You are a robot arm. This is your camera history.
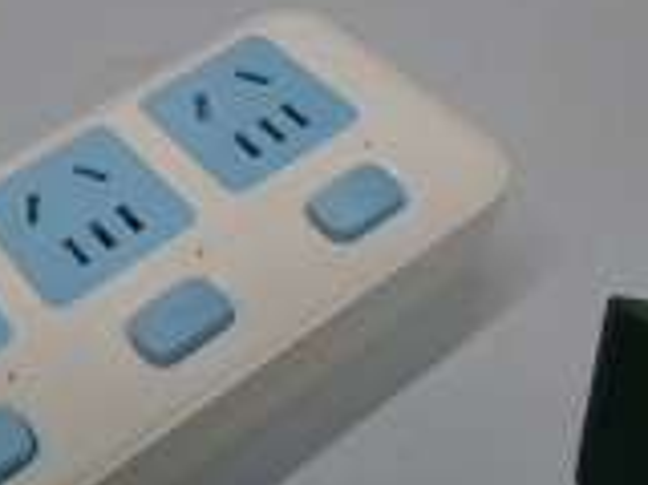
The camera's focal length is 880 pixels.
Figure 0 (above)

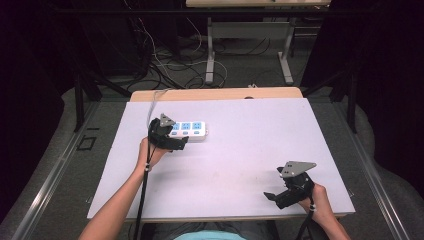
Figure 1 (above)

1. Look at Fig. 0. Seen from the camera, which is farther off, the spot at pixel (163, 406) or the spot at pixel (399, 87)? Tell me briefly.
The spot at pixel (399, 87).
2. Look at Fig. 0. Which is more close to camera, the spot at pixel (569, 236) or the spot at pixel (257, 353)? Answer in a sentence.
The spot at pixel (257, 353) sits closer.
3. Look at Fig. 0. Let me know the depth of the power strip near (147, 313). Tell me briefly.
Roughly 15 cm.
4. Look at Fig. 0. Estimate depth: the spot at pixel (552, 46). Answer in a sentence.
I'd say 25 cm.
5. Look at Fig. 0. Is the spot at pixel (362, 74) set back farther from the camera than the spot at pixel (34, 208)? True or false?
True
